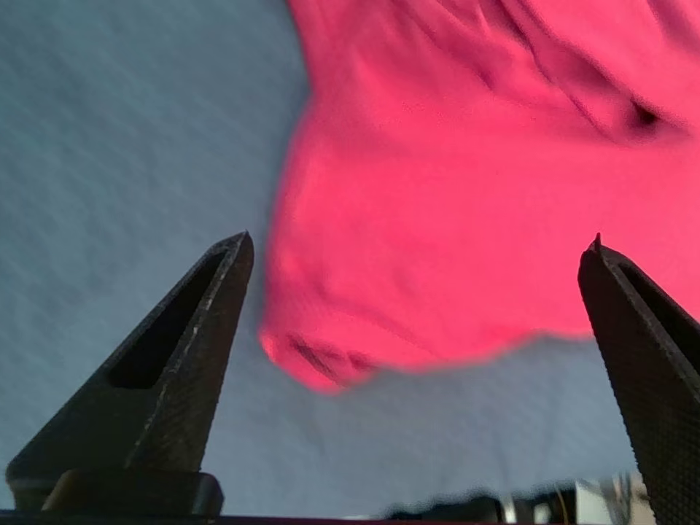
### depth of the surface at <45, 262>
16.3 cm

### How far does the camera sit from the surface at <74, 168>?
16.2 cm

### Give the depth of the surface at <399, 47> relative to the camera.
16.9 cm

